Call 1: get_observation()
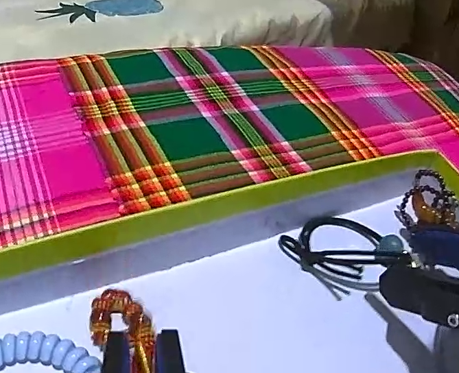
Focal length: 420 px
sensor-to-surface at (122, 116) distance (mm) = 226
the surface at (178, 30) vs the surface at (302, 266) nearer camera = surface at (302, 266)
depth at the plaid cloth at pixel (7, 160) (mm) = 184
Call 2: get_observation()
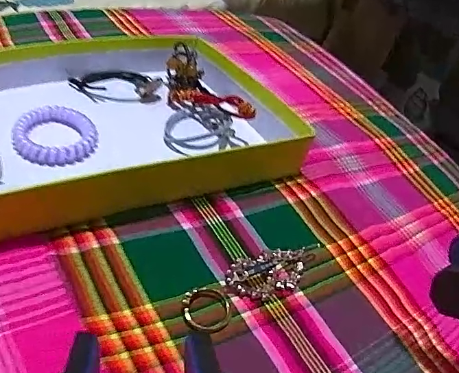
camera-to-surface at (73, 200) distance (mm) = 183
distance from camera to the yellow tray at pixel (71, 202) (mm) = 183
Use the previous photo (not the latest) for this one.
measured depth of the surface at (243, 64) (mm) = 299
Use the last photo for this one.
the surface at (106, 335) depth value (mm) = 158
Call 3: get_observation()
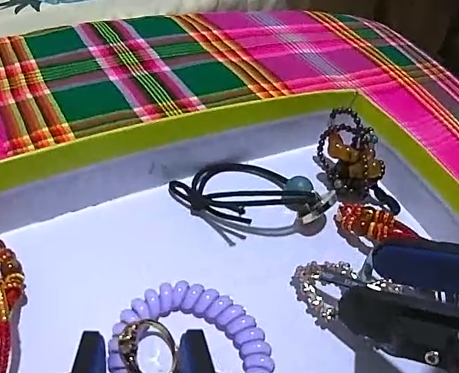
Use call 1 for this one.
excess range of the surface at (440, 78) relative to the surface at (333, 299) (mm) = 224
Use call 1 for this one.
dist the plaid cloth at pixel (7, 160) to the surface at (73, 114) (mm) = 49
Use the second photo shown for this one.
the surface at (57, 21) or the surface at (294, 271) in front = surface at (294, 271)
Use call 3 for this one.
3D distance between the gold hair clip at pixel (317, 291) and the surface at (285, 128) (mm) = 83
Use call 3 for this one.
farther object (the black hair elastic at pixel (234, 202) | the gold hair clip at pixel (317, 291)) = black hair elastic
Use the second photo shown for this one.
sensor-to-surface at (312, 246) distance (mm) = 232
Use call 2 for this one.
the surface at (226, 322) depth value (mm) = 181
